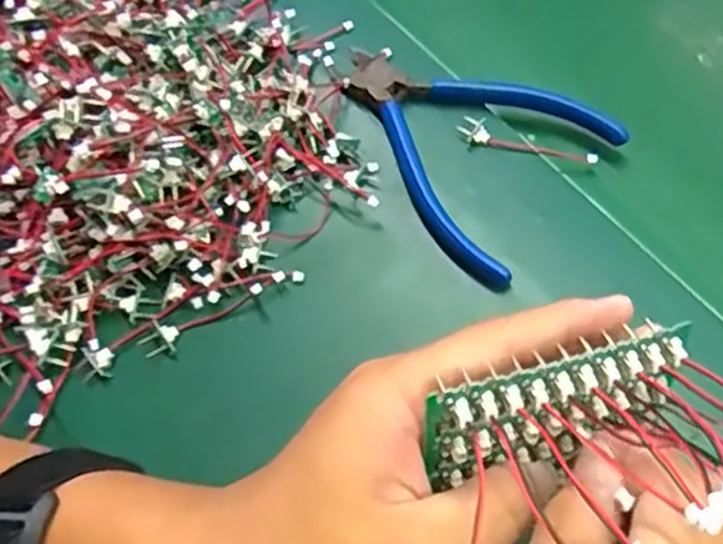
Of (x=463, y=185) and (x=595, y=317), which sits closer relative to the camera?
(x=595, y=317)

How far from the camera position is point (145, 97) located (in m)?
0.35

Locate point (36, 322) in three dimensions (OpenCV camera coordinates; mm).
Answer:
(-137, 21, 355)

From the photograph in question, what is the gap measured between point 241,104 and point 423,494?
0.21 meters

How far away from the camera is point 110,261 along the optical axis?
1.155 ft

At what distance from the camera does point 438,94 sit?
38.7 cm

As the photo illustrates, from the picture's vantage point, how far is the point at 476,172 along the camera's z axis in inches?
14.78

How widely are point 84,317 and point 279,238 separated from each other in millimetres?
90

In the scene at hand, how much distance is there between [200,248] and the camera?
0.36 m

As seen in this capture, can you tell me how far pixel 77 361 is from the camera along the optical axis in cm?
35.1

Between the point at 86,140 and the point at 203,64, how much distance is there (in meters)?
0.07

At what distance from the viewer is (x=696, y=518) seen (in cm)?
17.4

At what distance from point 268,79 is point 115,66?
0.231 feet

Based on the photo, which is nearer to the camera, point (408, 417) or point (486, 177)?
point (408, 417)

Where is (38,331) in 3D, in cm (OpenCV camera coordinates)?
(-13.6, 2.5, 35.2)

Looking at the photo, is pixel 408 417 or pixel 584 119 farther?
pixel 584 119

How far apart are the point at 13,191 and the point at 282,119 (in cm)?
12.7

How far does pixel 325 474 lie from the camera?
0.22 meters

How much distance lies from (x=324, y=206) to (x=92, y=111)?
10.8cm

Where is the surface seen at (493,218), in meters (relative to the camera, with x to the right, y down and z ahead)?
(0.062, -0.025, 0.365)

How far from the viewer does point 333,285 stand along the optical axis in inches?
14.25
